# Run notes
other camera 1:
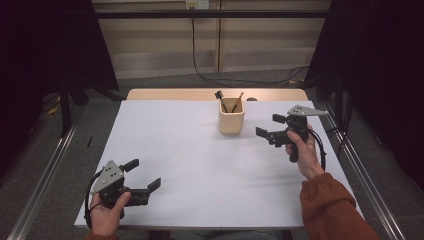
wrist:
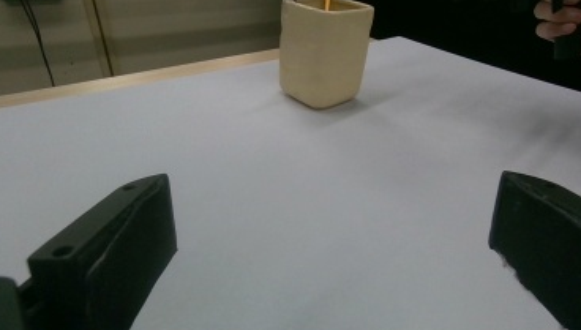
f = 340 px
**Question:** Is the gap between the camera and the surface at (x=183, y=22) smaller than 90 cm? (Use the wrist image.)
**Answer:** Nope.

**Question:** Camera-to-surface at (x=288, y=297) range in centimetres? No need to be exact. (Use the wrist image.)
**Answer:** 20

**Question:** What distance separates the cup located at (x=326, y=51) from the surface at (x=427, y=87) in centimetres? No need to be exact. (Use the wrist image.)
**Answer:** 20

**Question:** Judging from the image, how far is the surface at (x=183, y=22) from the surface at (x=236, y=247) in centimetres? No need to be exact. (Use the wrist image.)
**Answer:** 152

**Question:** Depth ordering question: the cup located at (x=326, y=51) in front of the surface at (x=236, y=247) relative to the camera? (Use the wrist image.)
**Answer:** Nope.

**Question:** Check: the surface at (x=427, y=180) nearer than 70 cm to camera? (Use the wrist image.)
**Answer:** Yep.

